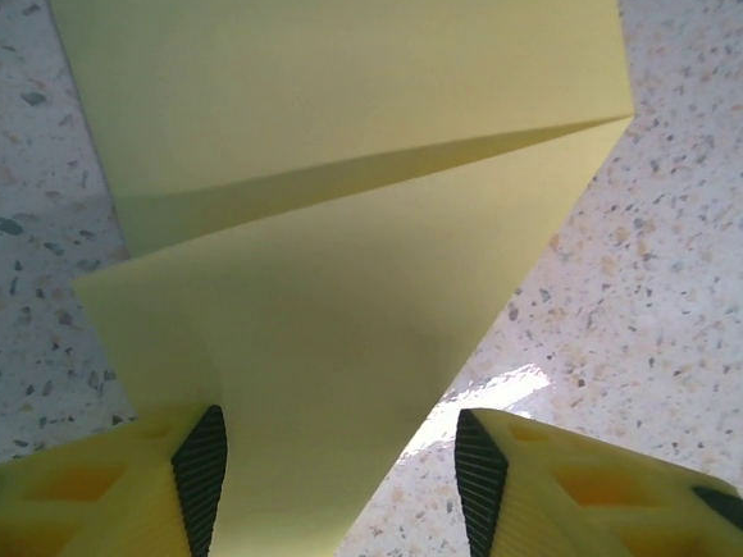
Please report the distance between the lens and the paper seen at column 379, row 118. 11.4 cm
In the left-right direction, how far is the paper seen at column 379, row 118 from the fingers? Right 0.9 cm
vertical offset, wrist-cam image, gripper line to the paper seen at column 379, row 118 Up 4.8 cm
